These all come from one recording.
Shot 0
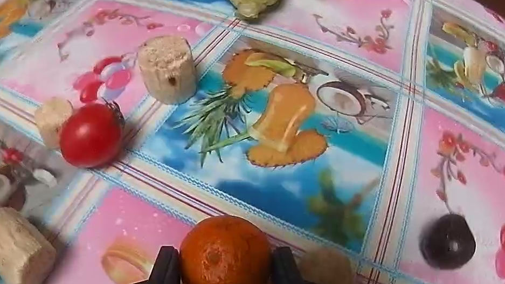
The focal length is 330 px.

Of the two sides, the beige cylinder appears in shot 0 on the left.
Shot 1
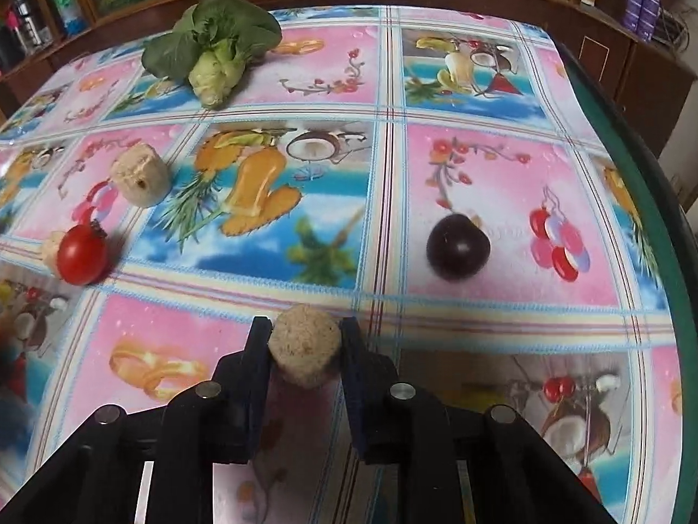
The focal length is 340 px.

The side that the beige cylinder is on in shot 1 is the left.
